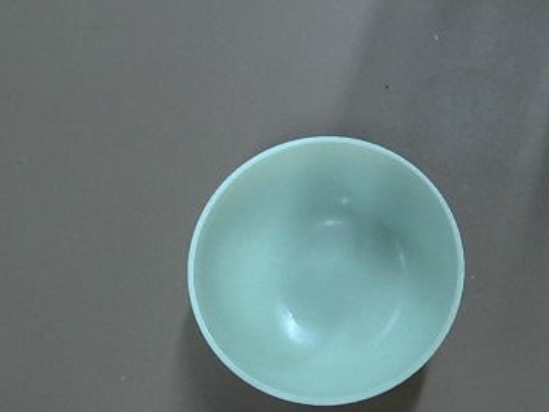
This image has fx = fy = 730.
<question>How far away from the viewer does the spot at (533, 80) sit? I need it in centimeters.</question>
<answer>43 cm</answer>
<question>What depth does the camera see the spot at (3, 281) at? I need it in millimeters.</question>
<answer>435 mm</answer>
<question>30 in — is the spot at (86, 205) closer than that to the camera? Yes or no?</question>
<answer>yes</answer>
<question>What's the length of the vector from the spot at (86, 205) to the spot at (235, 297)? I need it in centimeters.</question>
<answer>11 cm</answer>
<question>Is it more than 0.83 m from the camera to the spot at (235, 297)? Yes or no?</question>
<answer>no</answer>
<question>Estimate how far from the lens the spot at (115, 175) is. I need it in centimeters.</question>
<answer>45 cm</answer>
